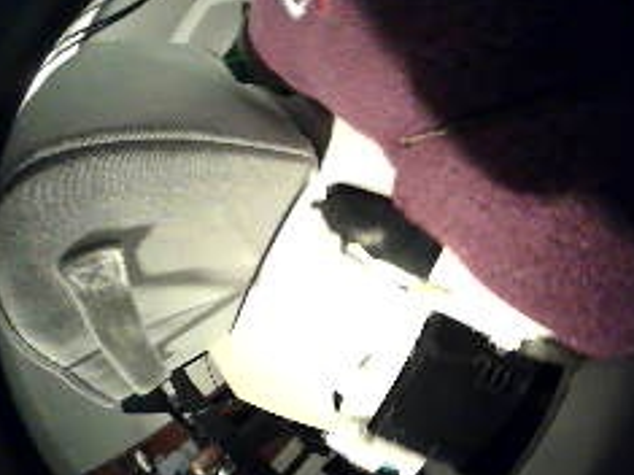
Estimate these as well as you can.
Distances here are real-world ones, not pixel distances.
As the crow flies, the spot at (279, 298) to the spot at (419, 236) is 0.106 m.
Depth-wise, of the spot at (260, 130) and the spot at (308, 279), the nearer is the spot at (260, 130).
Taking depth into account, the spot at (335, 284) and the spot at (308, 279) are 0.019 m apart.
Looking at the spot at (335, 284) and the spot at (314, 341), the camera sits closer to the spot at (335, 284).
